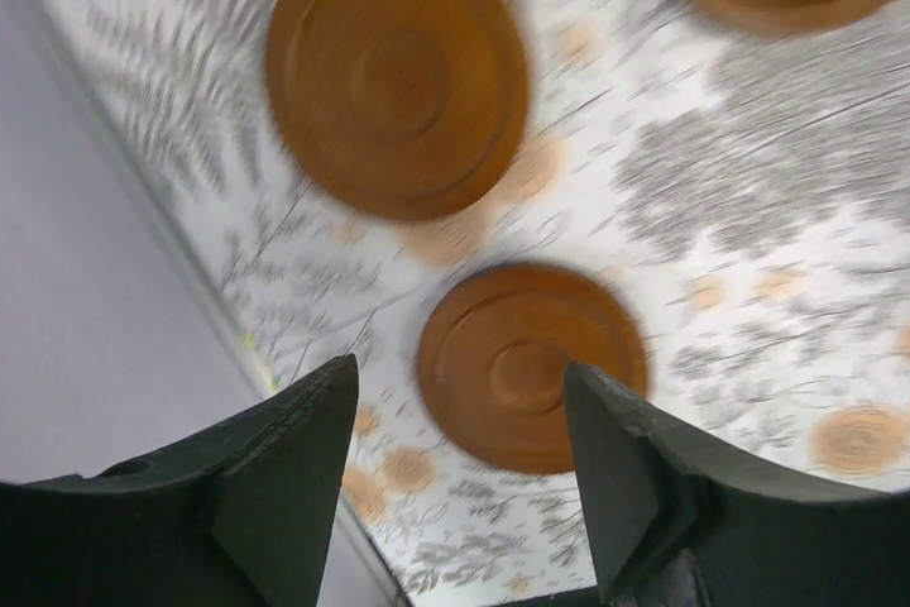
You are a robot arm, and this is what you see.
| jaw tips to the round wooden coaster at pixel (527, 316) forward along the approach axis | 7.5 centimetres |
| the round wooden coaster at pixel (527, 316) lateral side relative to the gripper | Right |
